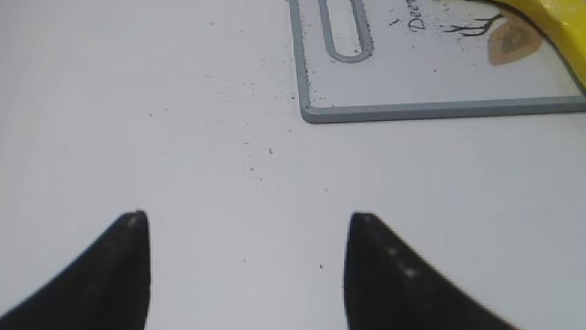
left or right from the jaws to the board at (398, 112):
right
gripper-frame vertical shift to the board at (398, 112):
down by 7.9 centimeters
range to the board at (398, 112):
42.5 centimeters
